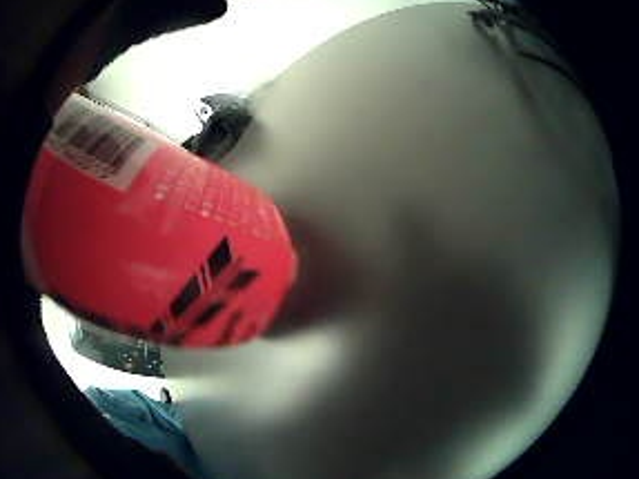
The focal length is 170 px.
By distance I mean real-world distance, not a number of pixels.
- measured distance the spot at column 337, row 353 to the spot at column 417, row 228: 48 mm.
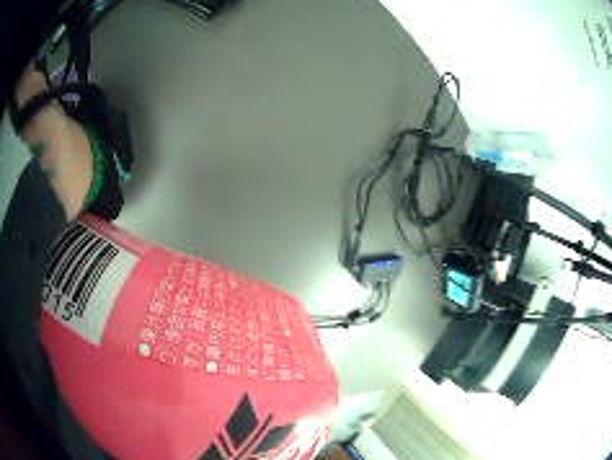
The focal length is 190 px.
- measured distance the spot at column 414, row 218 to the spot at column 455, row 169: 165 mm.
